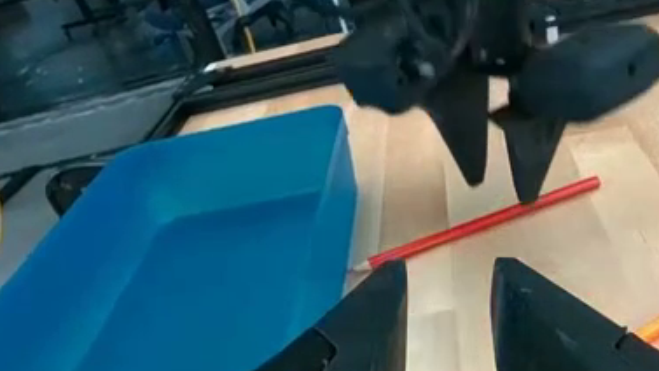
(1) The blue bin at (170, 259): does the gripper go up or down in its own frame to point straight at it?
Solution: down
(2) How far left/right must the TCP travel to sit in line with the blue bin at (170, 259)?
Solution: left: 180 millimeters
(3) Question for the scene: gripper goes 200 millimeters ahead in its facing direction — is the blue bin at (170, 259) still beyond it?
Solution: yes
